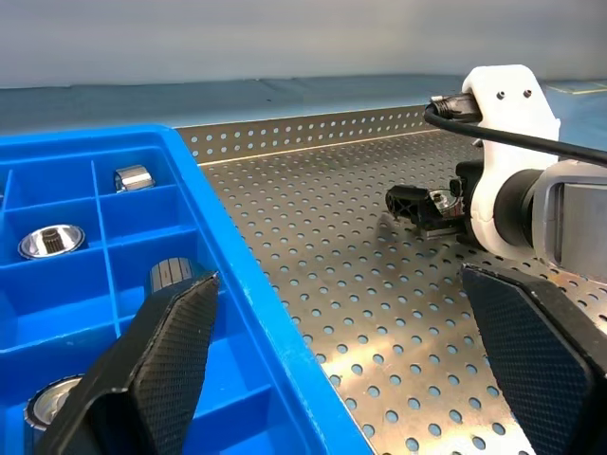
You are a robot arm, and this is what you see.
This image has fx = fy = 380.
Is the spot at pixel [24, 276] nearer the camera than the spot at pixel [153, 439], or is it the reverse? The spot at pixel [153, 439]
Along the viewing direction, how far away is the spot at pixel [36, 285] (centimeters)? 19.6 centimeters
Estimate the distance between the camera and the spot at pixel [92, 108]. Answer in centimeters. 40.8 centimeters
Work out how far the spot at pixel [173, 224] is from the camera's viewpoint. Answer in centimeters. 27.7 centimeters
